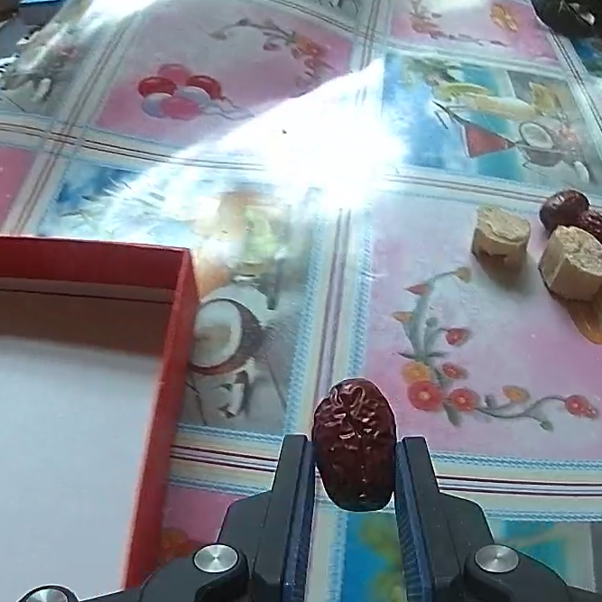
For a two-finger grasp, how wide is the red date @ (355,428)?
1.7 cm

From the camera, how far is the red date @ (355,428)?
11.8 cm

How far is the red date @ (355,428) to the pale fruit chunk @ (575,265)?
13.9 cm

Longest side of the red date @ (355,428) — how long?
3.0 cm

